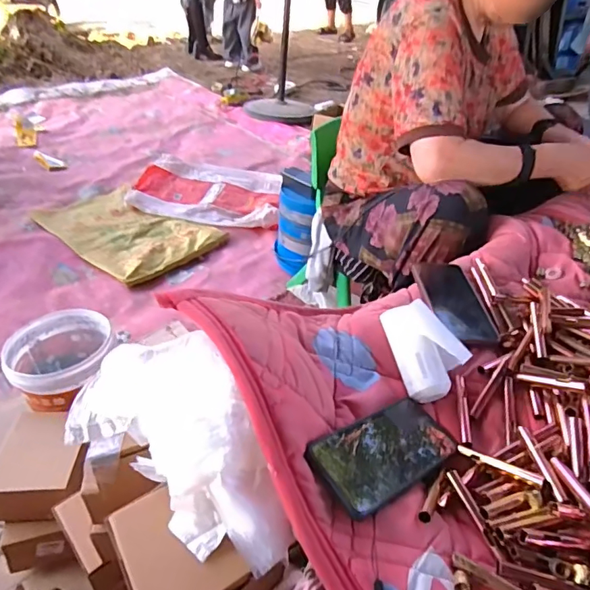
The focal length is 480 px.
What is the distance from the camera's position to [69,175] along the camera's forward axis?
6.344 feet

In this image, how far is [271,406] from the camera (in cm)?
41.2

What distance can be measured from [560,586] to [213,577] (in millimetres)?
348

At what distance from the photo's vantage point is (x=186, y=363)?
442 millimetres

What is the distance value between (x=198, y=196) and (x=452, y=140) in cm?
127.7

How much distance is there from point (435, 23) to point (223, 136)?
1.712 m

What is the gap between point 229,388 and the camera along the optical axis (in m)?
0.409

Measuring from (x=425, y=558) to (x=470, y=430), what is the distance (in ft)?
0.533

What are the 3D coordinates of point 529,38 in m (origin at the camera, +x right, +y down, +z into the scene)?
(1.058, -1.158, 2.161)

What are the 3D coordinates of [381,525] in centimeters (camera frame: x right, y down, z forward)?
(7.0, 18.8, 39.0)

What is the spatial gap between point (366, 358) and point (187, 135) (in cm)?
213.0

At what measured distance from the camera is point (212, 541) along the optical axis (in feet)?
1.521

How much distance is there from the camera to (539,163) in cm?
84.0

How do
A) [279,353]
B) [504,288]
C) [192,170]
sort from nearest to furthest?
1. [279,353]
2. [504,288]
3. [192,170]

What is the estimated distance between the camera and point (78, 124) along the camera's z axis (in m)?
2.396

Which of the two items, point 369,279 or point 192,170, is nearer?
point 369,279

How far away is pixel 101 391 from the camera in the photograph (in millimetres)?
449

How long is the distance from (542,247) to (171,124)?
2.160 m

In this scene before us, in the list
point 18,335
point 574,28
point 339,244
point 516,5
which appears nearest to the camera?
point 516,5

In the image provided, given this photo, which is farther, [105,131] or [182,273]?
[105,131]

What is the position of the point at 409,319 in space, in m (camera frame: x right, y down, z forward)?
(0.128, 0.028, 0.535)

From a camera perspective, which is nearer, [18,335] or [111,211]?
[18,335]

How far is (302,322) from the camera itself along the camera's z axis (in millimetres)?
576
